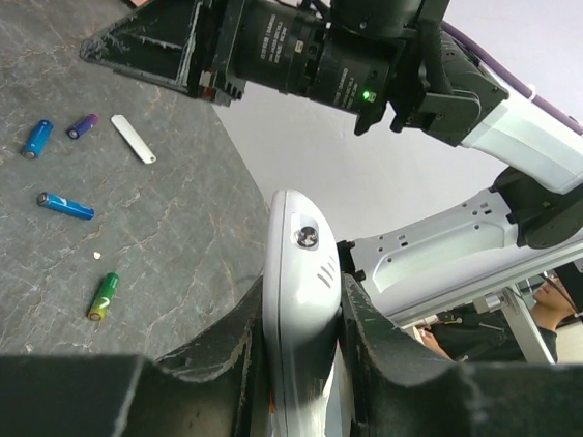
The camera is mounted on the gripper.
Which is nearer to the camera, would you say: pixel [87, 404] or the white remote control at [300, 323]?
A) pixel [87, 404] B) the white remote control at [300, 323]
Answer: A) pixel [87, 404]
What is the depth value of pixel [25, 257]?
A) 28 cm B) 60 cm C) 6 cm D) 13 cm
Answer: A) 28 cm
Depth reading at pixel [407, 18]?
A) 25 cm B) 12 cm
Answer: A) 25 cm
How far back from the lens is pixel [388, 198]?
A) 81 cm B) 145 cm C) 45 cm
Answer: A) 81 cm
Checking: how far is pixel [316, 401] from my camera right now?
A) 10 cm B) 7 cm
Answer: A) 10 cm
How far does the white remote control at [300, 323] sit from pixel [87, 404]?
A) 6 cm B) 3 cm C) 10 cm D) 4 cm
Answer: A) 6 cm
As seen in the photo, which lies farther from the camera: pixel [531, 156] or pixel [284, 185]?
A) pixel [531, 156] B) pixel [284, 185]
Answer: B) pixel [284, 185]
